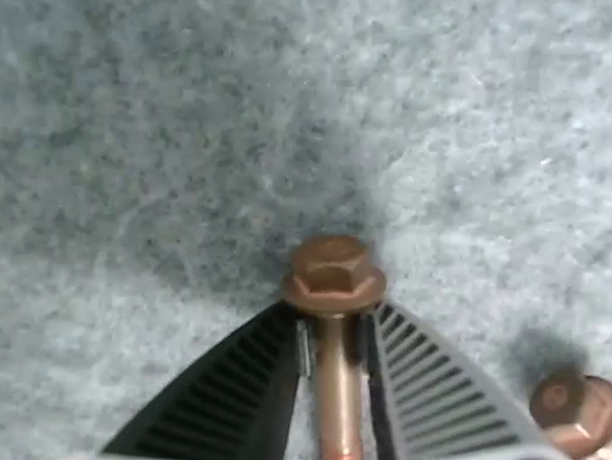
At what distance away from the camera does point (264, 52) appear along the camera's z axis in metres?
0.107

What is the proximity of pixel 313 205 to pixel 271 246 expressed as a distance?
0.013 meters

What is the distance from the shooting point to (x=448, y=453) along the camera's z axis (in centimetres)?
8.0

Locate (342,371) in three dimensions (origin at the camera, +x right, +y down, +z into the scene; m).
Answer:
(0.008, 0.030, 0.116)

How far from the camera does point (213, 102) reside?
11.1cm

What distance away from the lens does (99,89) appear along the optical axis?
113 millimetres

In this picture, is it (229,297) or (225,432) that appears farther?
(229,297)

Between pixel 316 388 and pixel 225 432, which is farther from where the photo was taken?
pixel 316 388

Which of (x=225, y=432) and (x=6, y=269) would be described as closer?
(x=225, y=432)

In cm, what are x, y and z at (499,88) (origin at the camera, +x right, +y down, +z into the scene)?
(3.7, -2.7, 10.4)

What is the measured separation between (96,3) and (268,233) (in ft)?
0.182

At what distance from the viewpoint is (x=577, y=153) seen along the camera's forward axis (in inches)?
4.16

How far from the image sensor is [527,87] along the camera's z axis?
103mm

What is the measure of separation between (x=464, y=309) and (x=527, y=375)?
0.021m

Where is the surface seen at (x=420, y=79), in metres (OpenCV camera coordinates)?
(0.022, -0.029, 0.105)

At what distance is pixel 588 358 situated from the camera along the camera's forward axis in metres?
0.118

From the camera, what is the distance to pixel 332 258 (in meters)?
0.108

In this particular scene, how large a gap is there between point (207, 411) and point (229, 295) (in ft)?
0.107

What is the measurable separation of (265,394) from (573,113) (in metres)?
0.079

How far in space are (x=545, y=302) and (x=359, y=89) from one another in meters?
0.060

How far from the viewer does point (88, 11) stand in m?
0.109
